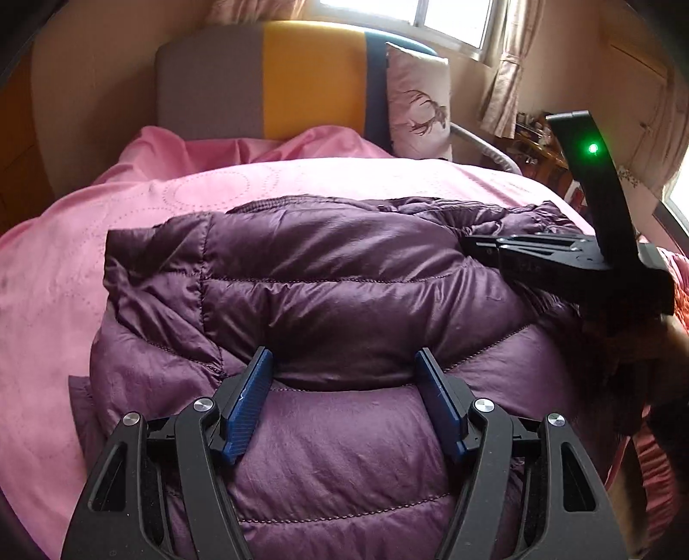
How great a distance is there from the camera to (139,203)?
0.852ft

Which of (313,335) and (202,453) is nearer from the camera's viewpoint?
(202,453)

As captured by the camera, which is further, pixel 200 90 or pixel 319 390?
pixel 200 90

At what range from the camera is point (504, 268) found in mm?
146

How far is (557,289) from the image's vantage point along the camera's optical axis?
0.374ft

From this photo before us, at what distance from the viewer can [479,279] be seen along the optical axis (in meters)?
0.143

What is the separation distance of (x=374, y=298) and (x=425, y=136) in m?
1.001

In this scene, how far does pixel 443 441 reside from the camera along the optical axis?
7.8 cm

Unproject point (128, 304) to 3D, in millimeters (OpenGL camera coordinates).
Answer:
(-126, -10, -115)

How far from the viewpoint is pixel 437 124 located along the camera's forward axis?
0.870 metres

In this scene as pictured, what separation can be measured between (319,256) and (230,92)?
88.8 cm

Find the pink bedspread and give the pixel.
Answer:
(65, 267)

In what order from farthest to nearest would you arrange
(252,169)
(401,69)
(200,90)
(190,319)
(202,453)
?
(401,69)
(200,90)
(252,169)
(190,319)
(202,453)

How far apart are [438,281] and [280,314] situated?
0.085 metres

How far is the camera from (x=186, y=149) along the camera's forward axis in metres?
0.662

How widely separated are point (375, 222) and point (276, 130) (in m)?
0.861

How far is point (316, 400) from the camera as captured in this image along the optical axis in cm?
10.7

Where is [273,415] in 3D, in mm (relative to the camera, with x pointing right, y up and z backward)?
(-29, -51, -96)

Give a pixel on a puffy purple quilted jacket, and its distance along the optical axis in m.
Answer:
(323, 267), 0.136 m

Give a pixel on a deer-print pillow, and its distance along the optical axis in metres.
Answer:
(418, 99), 0.791 metres
